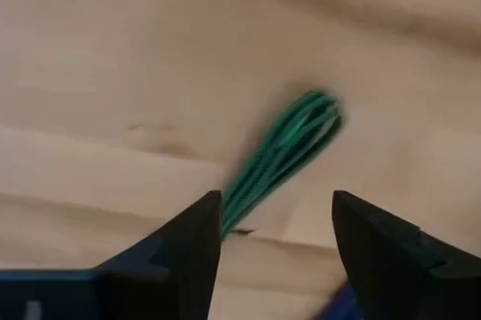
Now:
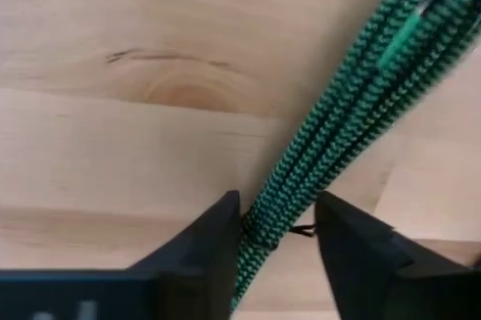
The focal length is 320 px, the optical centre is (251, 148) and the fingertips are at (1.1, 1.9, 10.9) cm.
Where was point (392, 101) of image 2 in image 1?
[290, 163]
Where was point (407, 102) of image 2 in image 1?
[299, 164]
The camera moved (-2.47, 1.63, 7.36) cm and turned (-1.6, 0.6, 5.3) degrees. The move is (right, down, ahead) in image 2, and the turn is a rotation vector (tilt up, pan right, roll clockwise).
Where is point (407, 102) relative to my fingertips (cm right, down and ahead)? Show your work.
Match in image 1: (299, 164)
Lens distortion: small
With the camera's turn undone = (299, 164) rotated by (1.6, -0.6, -5.3) degrees = (296, 151)
Parallax in x = 296 - 407 = -111 px
Pixels from centre = 296 - 251 = 45 px
Depth = (focal length * move right - pixels from centre * move ahead) / parallax = (320 * (-2.47) - 45 * 7.36) / (-111) = (-790.4 - 331.2) / (-111) = -1121.6 / (-111) = 10.1 cm
Right of the camera = (x - centre x) * depth / focal length = (407 - 251) * 10.1 / 320 = 4.9 cm
Down from the camera = (y - centre y) * depth / focal length = (102 - 148) * 10.1 / 320 = -1.5 cm
Offset = (right, down, depth) - fingertips = (4.9, -1.5, 10.1) - (1.1, 1.9, 10.9) = (3.8, -3.4, -0.8) cm
Is that point where the fingertips would close? no
